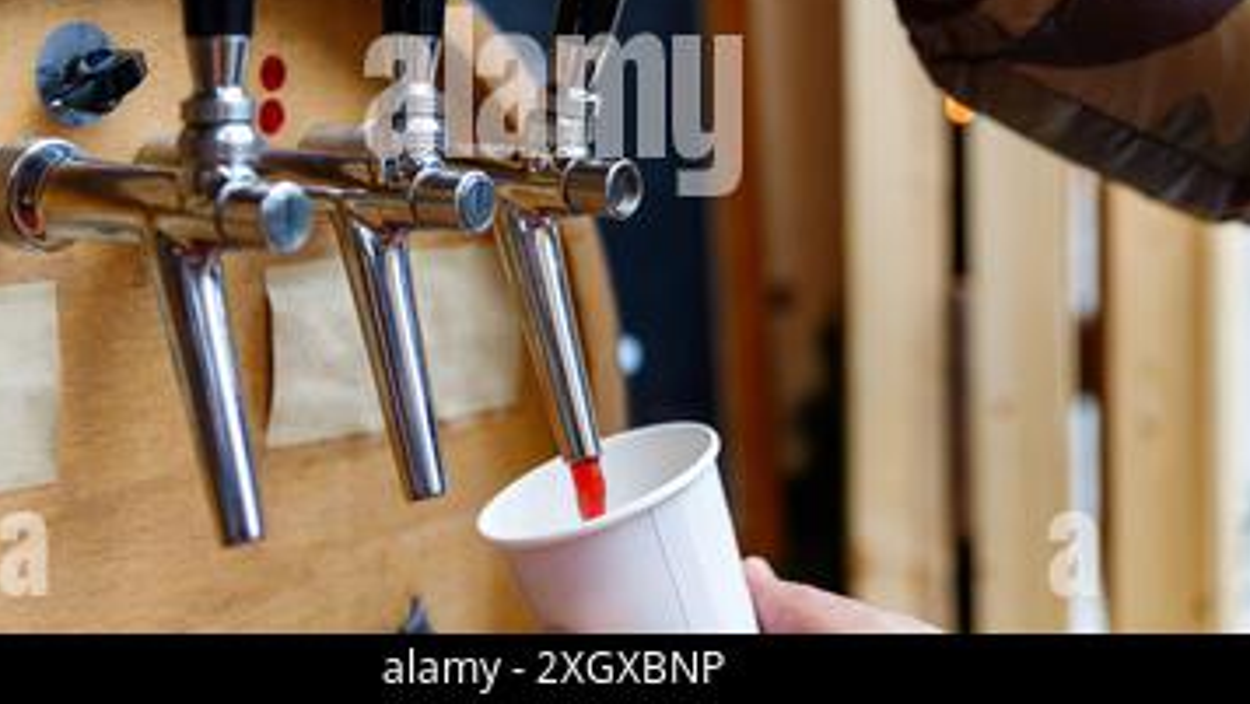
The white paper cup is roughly 8.3 cm across.
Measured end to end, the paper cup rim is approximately 7.8 cm.
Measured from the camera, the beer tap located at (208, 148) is 88.5 cm away.
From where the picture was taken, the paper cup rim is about 91.4 cm away.
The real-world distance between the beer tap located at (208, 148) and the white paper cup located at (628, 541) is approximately 18.0 cm.
